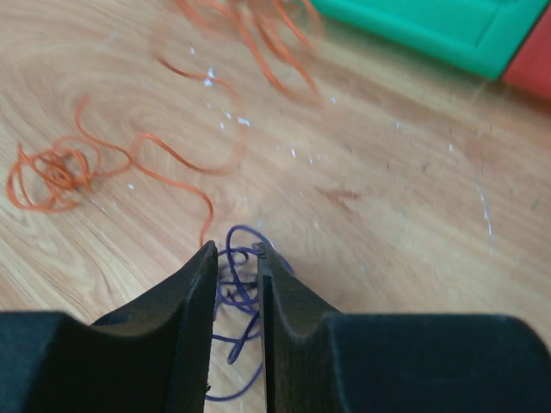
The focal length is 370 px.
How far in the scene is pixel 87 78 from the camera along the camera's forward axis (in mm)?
255

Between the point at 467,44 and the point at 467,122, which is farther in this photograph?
the point at 467,122

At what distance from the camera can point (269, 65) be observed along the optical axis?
23.4 centimetres

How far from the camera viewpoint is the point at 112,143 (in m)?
0.23

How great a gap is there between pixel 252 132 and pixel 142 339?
18.3 centimetres

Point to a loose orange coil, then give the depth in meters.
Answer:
(55,168), 0.230 meters

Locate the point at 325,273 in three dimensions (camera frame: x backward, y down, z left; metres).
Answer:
(-0.187, 0.033, -0.024)

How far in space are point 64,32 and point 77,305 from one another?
212 mm

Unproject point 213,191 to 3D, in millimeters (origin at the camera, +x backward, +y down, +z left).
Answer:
(-211, -9, 36)

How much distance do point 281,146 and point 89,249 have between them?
0.13 meters

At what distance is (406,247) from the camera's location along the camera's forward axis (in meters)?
0.19

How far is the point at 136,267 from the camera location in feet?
0.67

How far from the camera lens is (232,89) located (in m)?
0.23

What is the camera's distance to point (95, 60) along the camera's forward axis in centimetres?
26.0

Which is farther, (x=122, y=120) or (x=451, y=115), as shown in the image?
(x=122, y=120)

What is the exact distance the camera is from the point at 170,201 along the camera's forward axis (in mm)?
213

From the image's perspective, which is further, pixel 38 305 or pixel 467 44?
pixel 38 305

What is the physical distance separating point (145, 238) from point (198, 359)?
12.8 cm
